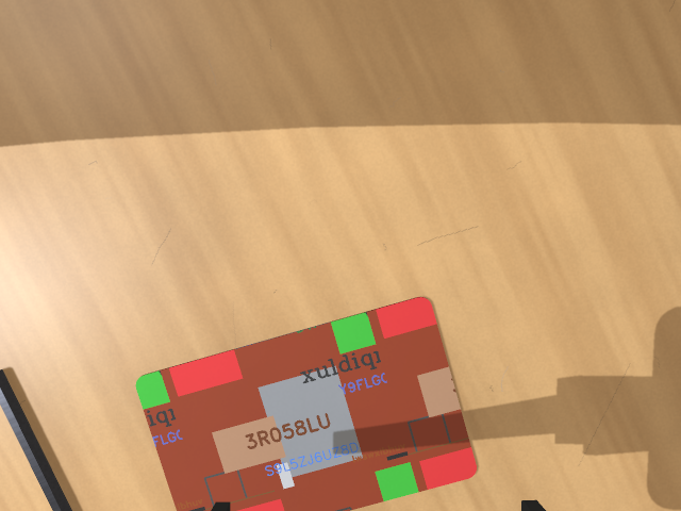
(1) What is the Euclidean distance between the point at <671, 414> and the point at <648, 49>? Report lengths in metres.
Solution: 0.100 metres
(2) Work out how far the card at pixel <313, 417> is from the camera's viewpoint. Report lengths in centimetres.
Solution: 14.0 centimetres
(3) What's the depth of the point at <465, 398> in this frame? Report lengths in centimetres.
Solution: 14.0 centimetres
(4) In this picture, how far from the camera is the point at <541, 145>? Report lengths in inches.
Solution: 5.3 inches
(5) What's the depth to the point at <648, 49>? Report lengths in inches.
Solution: 5.2 inches
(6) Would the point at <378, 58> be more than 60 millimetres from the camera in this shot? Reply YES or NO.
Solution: YES
